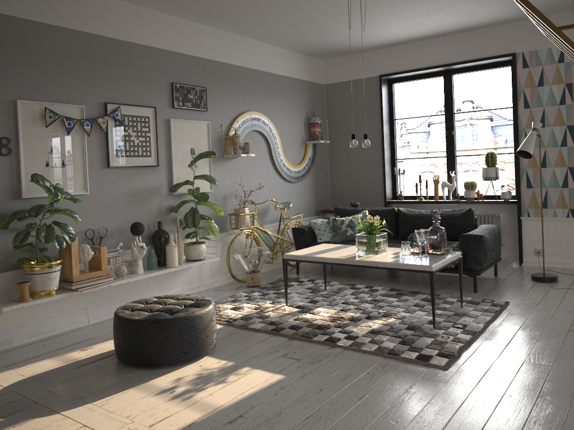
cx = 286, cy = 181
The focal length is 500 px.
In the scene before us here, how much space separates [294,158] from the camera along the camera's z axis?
705cm

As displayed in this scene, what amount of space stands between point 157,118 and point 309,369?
304 centimetres

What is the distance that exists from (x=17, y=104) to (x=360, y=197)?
4874 mm

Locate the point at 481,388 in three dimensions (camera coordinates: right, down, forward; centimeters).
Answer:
(110, 118, 282)

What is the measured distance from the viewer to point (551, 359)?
319 cm

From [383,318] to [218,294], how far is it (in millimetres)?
1947

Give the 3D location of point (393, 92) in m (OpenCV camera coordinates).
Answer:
(1.58, -1.31, 7.32)

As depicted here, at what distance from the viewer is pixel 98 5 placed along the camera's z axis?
459 cm

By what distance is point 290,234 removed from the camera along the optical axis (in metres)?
6.92

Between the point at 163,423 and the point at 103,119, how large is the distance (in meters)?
2.88

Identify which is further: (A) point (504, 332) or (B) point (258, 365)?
(A) point (504, 332)

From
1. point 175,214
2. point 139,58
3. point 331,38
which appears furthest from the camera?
point 331,38

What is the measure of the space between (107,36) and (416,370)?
3888 mm

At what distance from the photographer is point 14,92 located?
13.0 feet

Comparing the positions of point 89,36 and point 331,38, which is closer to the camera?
point 89,36

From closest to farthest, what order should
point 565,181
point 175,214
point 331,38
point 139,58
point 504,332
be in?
point 504,332, point 139,58, point 175,214, point 565,181, point 331,38

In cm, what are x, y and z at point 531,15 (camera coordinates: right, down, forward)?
(50, -34, 101)

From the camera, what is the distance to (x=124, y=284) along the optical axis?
4.74 m

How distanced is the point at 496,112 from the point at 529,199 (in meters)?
32.1

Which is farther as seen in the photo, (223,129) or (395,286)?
(223,129)

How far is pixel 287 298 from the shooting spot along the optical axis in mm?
4922

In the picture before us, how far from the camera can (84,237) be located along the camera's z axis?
14.5 ft

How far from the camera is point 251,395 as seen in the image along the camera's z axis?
2858 mm
